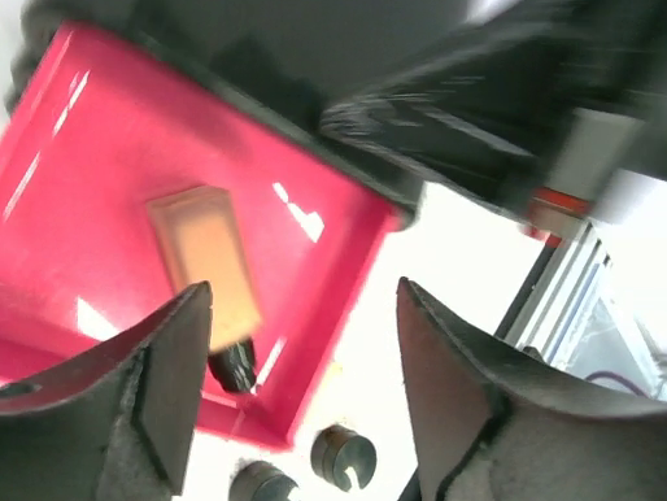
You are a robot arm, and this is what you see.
**Question:** Give an estimate of the distance between the spot at [497, 31] and the drawer floor at [69, 242]. I need it in cm. Round it. Don't use digits.
**Answer:** Nineteen centimetres

**Question:** Give an estimate of the distance between the spot at [165, 38] and the spot at [3, 401]. I need it in cm. Round it. Don't use digits.
**Answer:** Fifteen centimetres

**Question:** Give an estimate of the distance between the spot at [94, 27] and the spot at [123, 29]. I need it in cm. Round it. Don't use digits.
**Answer:** One centimetre

**Question:** Give an estimate of the distance between the spot at [492, 130] and the spot at [437, 371]. I need it in cm. Round it. Don't use digits.
**Answer:** Eleven centimetres

**Question:** What is the depth value of the drawer floor at [69, 242]? I need it in cm. Round it. Don't use digits.
**Answer:** Twenty-two centimetres

**Question:** the depth at the spot at [3, 401]? I need it in cm. Round it. Don't use digits.
**Answer:** Seven centimetres

**Question:** Give me the depth of the spot at [497, 31]. I need it in cm. Round it. Don't use digits.
**Answer:** Sixteen centimetres

**Question:** Checking: how far is the spot at [492, 130] from my camera right now? I need it in cm. Round it. Don't use digits.
**Answer:** Eighteen centimetres

